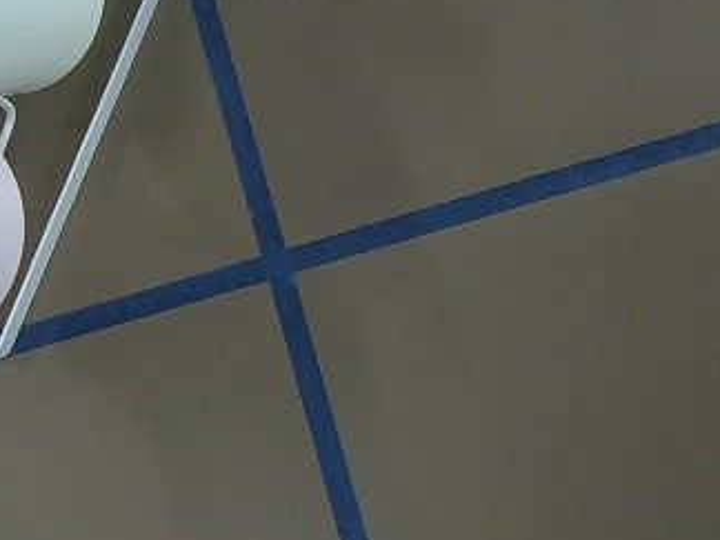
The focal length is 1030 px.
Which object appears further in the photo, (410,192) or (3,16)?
(410,192)

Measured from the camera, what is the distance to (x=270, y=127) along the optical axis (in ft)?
1.326

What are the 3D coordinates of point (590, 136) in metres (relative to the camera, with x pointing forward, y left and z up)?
(0.401, -0.089, 0.052)

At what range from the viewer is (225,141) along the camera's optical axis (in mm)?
404

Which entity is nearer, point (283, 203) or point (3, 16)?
point (3, 16)

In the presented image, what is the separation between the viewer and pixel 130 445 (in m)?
0.402

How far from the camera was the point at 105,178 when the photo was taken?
405 mm

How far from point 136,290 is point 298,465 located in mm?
92

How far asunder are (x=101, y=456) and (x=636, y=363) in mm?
207

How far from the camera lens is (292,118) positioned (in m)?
0.404

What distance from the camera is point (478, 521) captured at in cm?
39.9

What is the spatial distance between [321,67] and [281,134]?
3.1 cm

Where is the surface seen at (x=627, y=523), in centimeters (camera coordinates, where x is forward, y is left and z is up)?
(39.7, -9.9, -9.4)

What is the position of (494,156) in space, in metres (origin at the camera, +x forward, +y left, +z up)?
(0.402, -0.052, 0.044)

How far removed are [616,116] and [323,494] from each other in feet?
0.602

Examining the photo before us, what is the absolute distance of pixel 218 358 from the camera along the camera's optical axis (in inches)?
15.84

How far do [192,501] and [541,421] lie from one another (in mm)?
135

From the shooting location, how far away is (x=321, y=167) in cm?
40.3

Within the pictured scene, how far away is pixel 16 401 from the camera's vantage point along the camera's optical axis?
15.90 inches

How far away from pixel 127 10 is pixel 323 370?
6.41 inches
